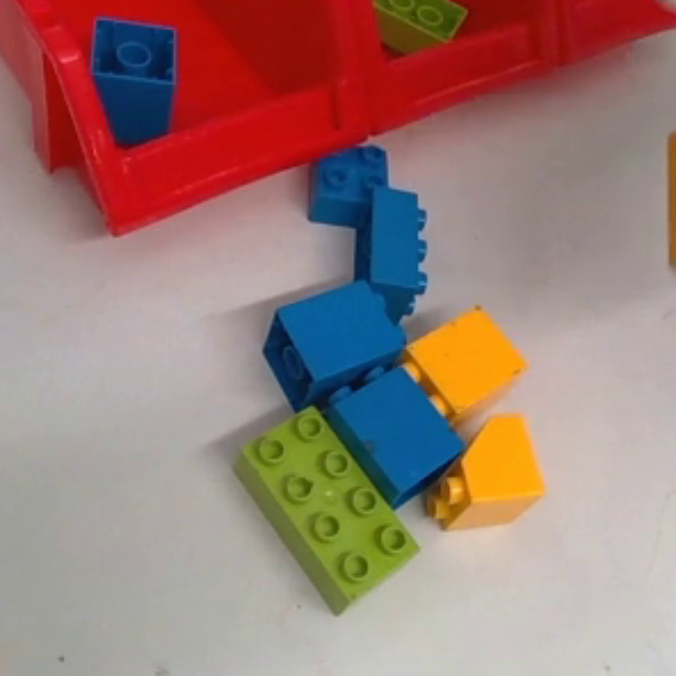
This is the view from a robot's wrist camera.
Does the green brick near (341, 533) miss out on being the more distant of it and the green lego near (416, 19) from the lens?
Answer: yes
Cropping slivers off the image's lower edge, which object is lost sooner, the green brick near (341, 533) or the blue brick near (332, 339)?
Answer: the green brick
